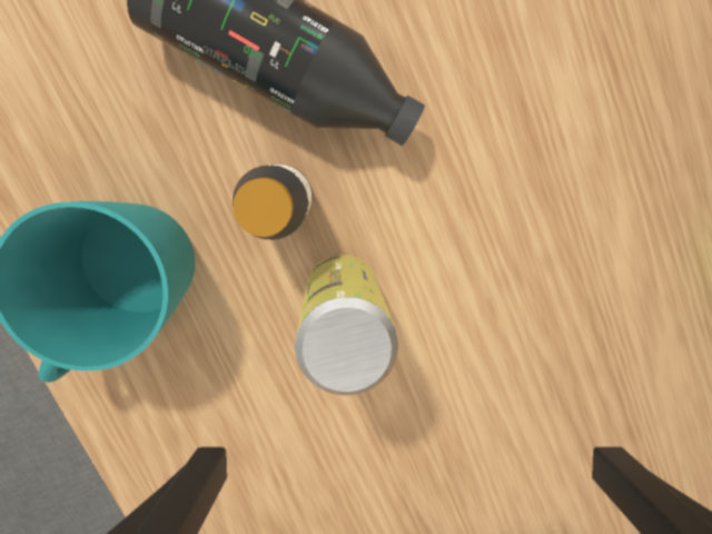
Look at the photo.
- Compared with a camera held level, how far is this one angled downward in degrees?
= 78
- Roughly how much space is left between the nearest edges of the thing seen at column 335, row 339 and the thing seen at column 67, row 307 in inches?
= 3.0
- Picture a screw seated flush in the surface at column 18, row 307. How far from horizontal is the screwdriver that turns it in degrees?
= 3
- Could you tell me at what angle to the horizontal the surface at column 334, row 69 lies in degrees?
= 1
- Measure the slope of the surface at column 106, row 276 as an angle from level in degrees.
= 0
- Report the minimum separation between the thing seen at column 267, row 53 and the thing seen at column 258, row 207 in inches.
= 1.2
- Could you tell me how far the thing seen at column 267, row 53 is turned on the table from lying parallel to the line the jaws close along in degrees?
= 29
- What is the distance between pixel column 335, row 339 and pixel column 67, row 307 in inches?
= 8.0
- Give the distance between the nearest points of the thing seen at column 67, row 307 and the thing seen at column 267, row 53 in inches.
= 3.9
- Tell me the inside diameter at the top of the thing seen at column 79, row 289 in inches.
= 3.7
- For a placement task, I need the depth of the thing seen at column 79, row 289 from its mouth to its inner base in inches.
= 3.4
